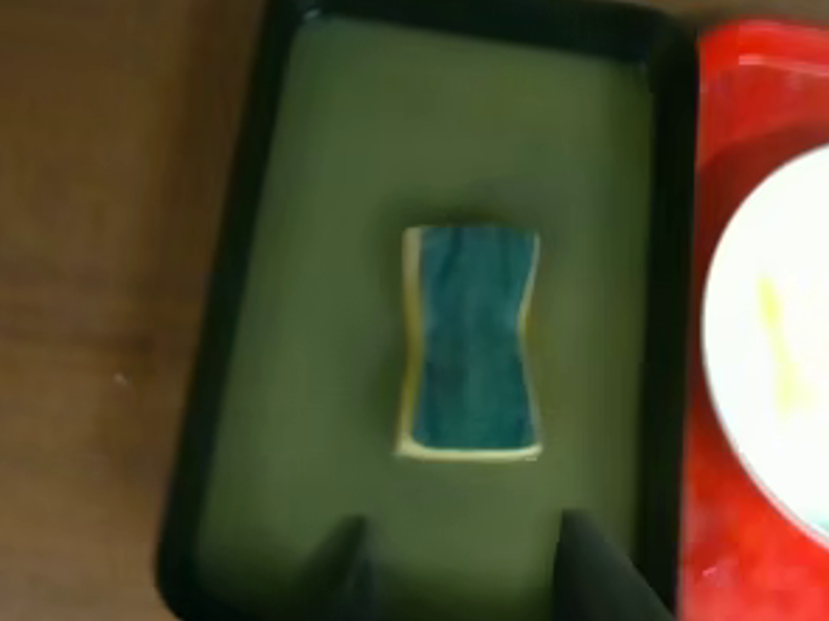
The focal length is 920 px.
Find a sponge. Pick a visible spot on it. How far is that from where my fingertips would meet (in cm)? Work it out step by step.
Where the fingertips would meet: at (462, 563), depth ≈ 9.5 cm
Sponge: at (465, 262), depth ≈ 36.6 cm
Ahead = object depth − fingertip depth = 36.6 − 9.5 = 27.1 cm
Right of the fingertips ≈ -0.2 cm
Down from the fingertips ≈ -2.5 cm
Straight-line distance = √(ahead² + right² + down²) = √(27.1² + (-0.2)² + (-2.5)²) = 27.2 cm
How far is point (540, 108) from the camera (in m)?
0.420
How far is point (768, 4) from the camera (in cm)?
46.0
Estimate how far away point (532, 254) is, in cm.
37.6
